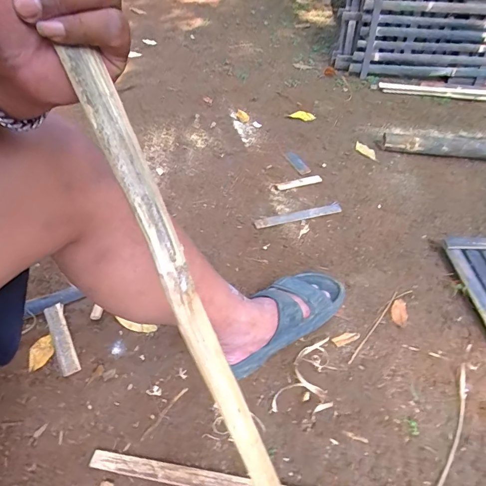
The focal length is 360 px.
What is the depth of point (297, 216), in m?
0.90
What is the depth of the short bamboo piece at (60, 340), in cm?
63.6
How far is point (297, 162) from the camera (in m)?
1.05
